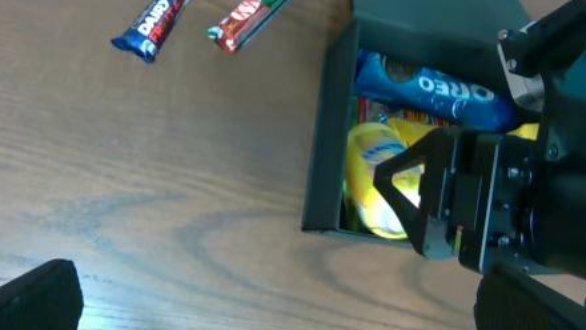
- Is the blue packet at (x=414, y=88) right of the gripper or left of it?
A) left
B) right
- B
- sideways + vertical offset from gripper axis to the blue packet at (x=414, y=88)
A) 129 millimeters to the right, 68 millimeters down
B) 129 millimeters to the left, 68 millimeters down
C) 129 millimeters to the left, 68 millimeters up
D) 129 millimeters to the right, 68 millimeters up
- A
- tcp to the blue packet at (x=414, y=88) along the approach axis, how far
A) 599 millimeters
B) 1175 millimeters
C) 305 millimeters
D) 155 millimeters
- C
